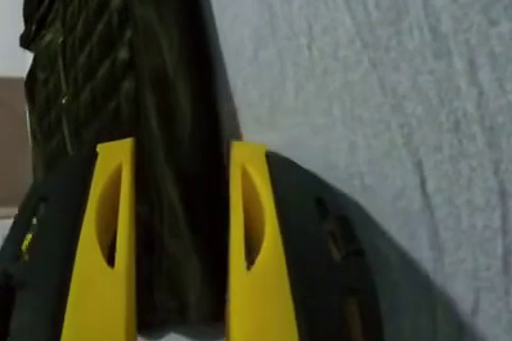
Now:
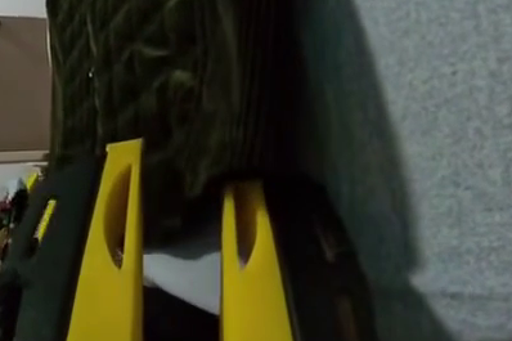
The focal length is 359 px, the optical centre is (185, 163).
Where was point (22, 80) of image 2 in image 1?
[2, 138]
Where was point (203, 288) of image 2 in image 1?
out of view
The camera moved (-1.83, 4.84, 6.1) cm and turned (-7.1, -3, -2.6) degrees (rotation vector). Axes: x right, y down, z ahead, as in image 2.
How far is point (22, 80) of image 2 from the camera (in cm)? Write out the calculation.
Match in image 1: (2, 138)
Lens distortion: too large to triangulate
Depth ≈ 213.2 cm
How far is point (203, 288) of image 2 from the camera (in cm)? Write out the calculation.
Match in image 1: out of view, so can't triangulate
Depth ≈ 22.1 cm
